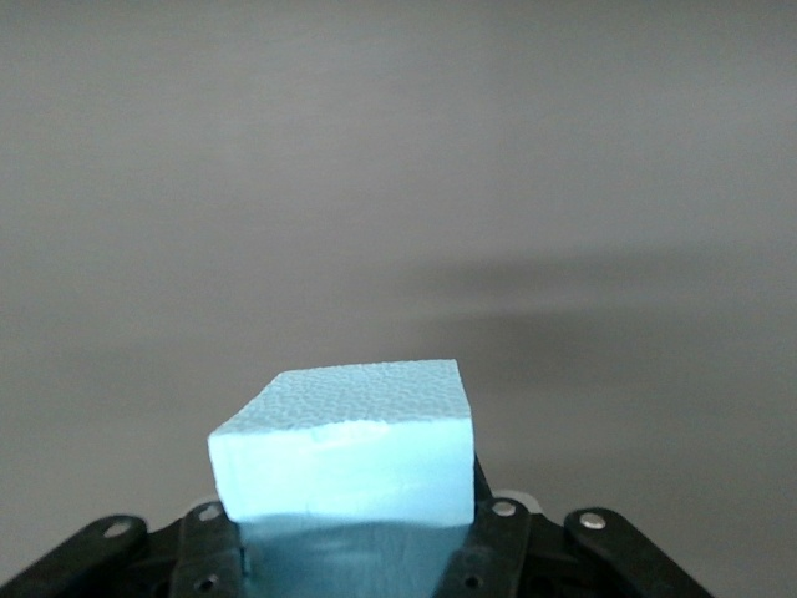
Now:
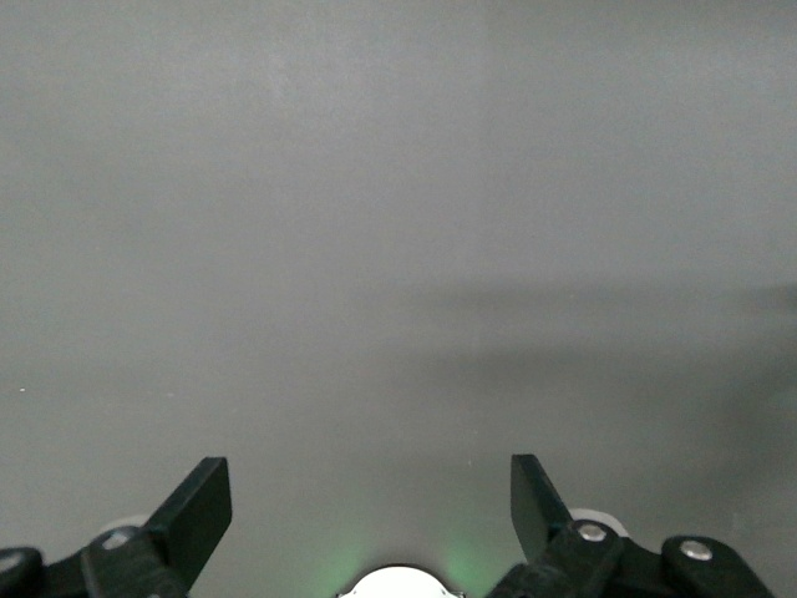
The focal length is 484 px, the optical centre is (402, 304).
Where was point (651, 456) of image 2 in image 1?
[705, 571]
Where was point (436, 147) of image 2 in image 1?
[421, 220]
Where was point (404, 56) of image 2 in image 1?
[375, 111]
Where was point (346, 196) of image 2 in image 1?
[314, 283]
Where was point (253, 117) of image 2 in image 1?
[193, 194]
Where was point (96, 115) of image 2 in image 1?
[1, 199]
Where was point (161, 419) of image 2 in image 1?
hidden
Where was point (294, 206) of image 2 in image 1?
[251, 297]
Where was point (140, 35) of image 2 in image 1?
[46, 102]
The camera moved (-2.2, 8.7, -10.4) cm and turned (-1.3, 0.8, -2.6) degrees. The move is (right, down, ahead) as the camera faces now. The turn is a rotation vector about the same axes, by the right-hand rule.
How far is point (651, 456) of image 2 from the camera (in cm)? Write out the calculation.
Same point in image 1: (705, 571)
Lens distortion: small
Corrected for the turn = (705, 571) rotated by (1.3, -0.8, 2.6) degrees = (680, 568)
Shift in y = 568 − 456 = 112 px
Pixels from centre = 568 − 304 = 264 px
Depth = (focal length × move down − pixels from centre × move ahead) ÷ shift = (484 × 8.7 − 264 × (-10.4)) ÷ 112 = (4210.8 − (-2745.6)) ÷ 112 = 6956.4 ÷ 112 = 62.1 cm
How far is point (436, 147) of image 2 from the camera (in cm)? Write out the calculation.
Same point in image 1: (421, 220)
Lens distortion: small
Corrected for the turn = (421, 220) rotated by (1.3, -0.8, 2.6) degrees = (418, 209)
Shift in y = 209 − 147 = 62 px
Pixels from centre = 209 − 304 = -95 px
Depth = (focal length × move down − pixels from centre × move ahead) ÷ shift = (484 × 8.7 − (-95) × (-10.4)) ÷ 62 = (4210.8 − 988) ÷ 62 = 3222.8 ÷ 62 = 52.0 cm
